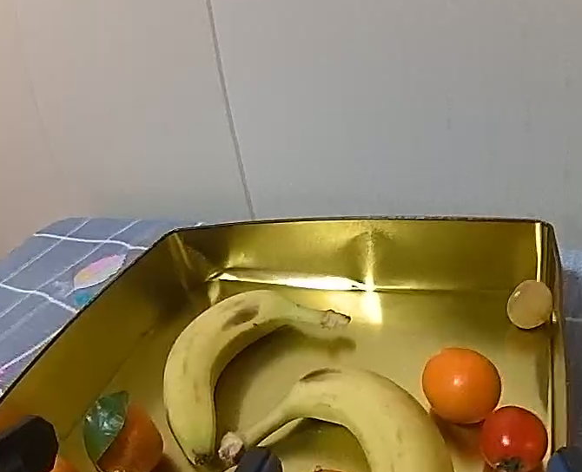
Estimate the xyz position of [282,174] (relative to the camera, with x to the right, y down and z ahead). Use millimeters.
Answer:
(-9, -60, 522)

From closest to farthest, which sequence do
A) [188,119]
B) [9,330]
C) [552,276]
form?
[552,276], [9,330], [188,119]

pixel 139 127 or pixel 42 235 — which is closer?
pixel 139 127

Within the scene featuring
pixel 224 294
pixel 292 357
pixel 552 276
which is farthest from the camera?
pixel 224 294

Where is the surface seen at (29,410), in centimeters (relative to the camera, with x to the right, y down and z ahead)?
(-15.4, 9.1, 26.7)

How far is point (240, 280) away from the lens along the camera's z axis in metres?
0.398

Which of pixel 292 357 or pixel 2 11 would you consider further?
pixel 2 11

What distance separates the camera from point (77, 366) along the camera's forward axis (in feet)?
1.004

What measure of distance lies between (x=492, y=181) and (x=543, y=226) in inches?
4.88

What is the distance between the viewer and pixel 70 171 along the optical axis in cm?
73.4

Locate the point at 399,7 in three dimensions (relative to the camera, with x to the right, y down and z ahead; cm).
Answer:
(7.5, -18.0, 38.2)

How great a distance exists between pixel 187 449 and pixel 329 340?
0.112 meters

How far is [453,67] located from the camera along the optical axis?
14.95 inches

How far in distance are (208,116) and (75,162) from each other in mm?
288

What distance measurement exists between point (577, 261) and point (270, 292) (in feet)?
0.691

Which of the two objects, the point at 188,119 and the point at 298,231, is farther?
the point at 188,119

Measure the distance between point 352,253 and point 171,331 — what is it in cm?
13.7

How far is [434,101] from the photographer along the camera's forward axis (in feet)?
1.313

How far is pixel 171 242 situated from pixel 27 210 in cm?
62.5

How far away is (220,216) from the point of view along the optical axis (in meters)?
0.598

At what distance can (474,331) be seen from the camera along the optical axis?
0.948 ft

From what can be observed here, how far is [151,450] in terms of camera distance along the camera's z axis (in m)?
0.240

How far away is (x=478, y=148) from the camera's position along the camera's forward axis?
1.301 ft
